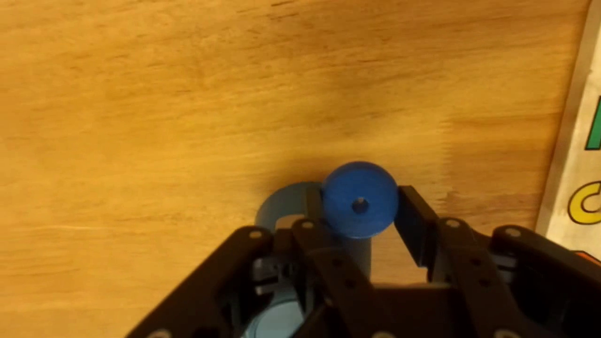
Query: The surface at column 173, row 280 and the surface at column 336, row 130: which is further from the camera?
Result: the surface at column 173, row 280
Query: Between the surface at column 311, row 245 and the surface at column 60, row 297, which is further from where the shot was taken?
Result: the surface at column 60, row 297
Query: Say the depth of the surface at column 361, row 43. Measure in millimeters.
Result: ~182 mm
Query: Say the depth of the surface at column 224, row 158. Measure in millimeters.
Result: ~213 mm
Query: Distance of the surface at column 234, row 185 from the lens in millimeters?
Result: ~220 mm
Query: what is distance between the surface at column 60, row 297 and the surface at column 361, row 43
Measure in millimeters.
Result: ~292 mm
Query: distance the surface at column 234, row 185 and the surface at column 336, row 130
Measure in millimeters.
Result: ~74 mm
